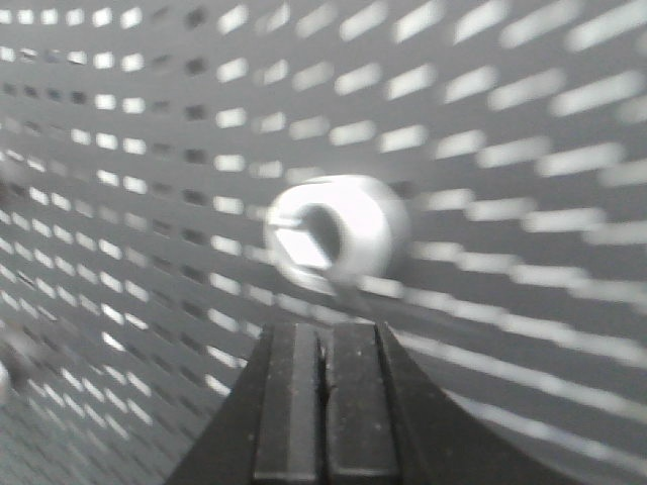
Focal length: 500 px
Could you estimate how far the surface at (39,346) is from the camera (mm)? Roughly 265 millimetres
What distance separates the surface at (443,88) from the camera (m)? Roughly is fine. Roughly 0.15 metres
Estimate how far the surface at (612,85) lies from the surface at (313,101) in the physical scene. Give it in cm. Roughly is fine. Roughly 9 centimetres
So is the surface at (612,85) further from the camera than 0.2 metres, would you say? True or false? False
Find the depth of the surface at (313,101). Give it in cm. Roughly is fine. Roughly 17 centimetres
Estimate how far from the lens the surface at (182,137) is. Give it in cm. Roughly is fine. Roughly 20 centimetres
